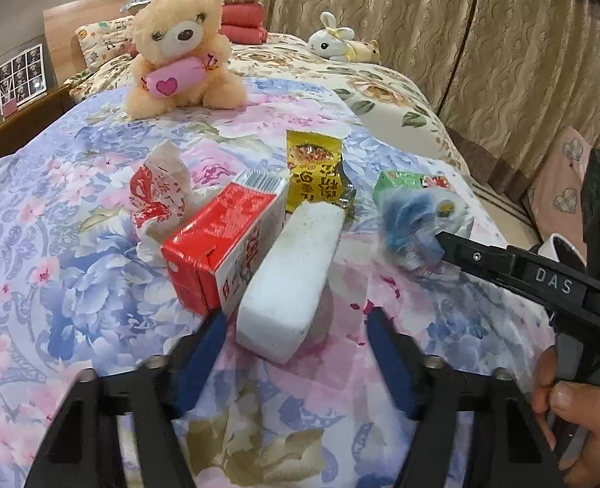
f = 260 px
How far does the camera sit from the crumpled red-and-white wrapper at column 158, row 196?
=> 4.8 inches
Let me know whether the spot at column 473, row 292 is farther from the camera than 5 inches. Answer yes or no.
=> yes
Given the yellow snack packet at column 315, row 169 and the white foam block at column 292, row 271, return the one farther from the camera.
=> the yellow snack packet
